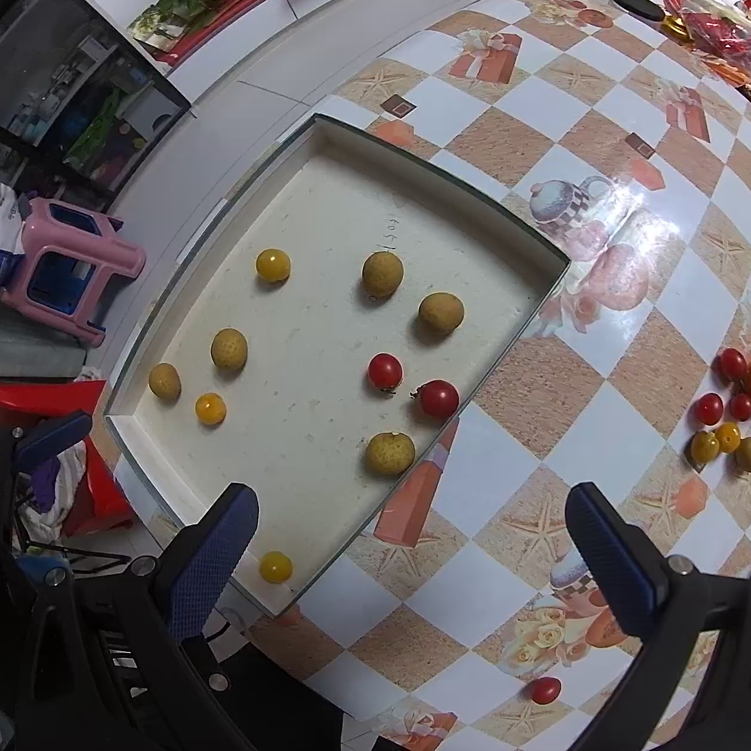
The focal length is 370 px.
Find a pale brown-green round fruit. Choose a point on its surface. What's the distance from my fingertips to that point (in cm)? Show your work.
Where the fingertips would meet: pixel (414, 483), depth ≈ 12.9 cm
Pale brown-green round fruit: pixel (391, 453), depth ≈ 19.8 cm
Forward = object depth - fingertip depth = 19.8 - 12.9 = 6.9 cm
Right of the fingertips ≈ -1.2 cm
Down from the fingertips ≈ 0.2 cm
Straight-line distance = √(forward² + right² + down²) = √(6.9² + (-1.2)² + 0.2²) = 7.0 cm
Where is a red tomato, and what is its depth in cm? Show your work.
Pixel: (384, 372)
Edges: (371, 360), (399, 383)
Apparent size = √((399 - 371)² + (383 - 360)²) = 36 px
True size ≈ 2.1 cm
Depth = focal length · true size / apparent size = 370 · 2.1 / 36 = 21.6 cm
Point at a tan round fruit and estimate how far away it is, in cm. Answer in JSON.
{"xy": [162, 380], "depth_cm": 22.3}
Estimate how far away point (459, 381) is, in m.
0.220
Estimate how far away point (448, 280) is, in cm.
22.3
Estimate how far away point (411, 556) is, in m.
0.220
